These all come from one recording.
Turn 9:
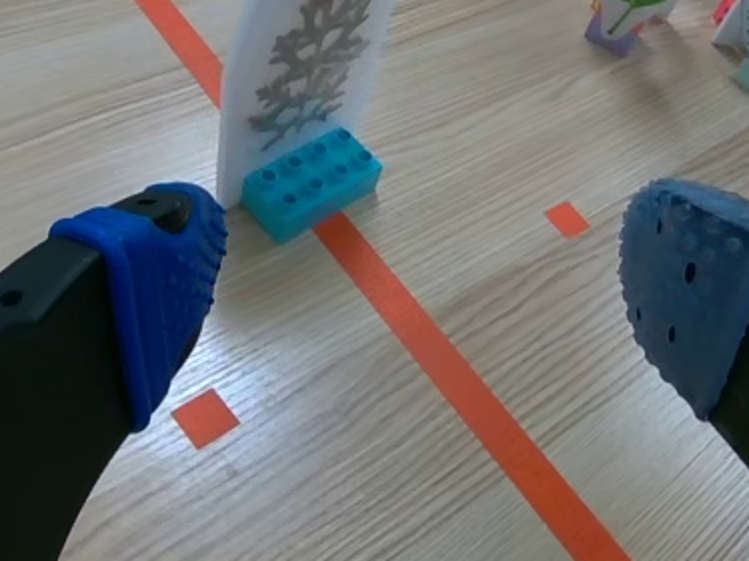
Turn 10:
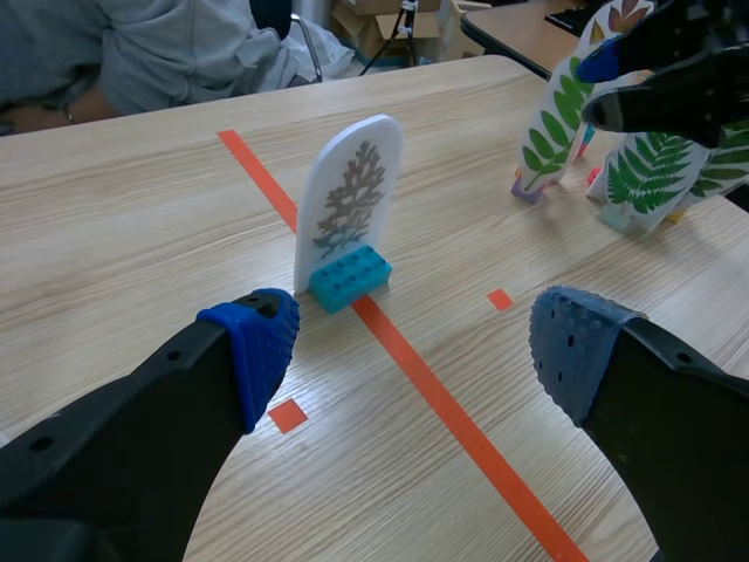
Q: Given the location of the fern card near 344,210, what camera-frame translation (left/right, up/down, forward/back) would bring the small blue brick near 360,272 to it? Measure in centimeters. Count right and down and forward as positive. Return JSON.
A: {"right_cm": -0.9, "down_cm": -4.4, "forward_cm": -4.5}
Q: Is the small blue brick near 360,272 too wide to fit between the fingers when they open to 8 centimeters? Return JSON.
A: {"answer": false}
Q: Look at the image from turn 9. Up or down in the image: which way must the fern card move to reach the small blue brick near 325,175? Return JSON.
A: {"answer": "down"}
